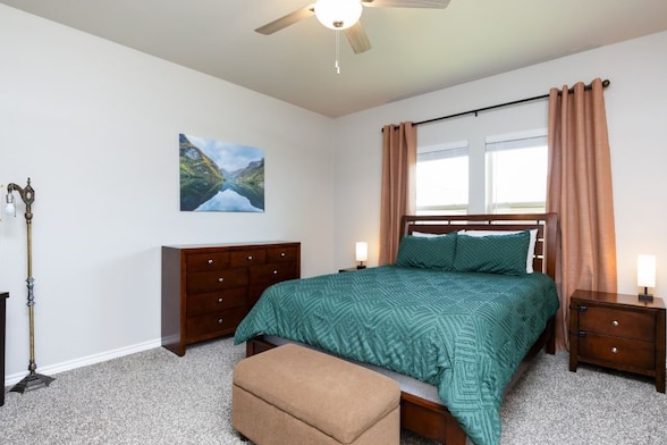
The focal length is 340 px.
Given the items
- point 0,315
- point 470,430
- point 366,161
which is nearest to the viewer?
point 470,430

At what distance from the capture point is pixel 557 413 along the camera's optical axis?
2.09 m

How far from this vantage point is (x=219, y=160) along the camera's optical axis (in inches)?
151

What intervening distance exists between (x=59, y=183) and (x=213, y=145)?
4.65 ft

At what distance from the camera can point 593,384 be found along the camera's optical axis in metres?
2.48

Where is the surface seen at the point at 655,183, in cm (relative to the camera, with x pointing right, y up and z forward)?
(271, 33, 283)

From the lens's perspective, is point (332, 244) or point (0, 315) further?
point (332, 244)

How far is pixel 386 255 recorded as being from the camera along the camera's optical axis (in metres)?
4.44

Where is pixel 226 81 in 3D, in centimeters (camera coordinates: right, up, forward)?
(-120, 158, 390)

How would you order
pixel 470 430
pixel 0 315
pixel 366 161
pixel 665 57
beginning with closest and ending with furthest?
pixel 470 430 → pixel 0 315 → pixel 665 57 → pixel 366 161

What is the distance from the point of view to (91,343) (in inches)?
117

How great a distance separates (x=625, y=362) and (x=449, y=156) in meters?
2.52

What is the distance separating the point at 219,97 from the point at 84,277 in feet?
7.28

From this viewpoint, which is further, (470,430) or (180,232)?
(180,232)

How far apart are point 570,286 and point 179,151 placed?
157 inches

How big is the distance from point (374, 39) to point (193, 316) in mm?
2941

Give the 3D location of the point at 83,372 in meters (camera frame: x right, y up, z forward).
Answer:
(-1.97, -1.18, 2.77)

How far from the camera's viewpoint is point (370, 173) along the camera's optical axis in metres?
4.80

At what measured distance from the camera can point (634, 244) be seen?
9.54 ft

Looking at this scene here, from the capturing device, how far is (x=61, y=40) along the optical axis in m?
2.83

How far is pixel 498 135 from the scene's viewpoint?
3.66 m

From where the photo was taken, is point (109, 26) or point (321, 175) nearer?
point (109, 26)

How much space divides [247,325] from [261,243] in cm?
147
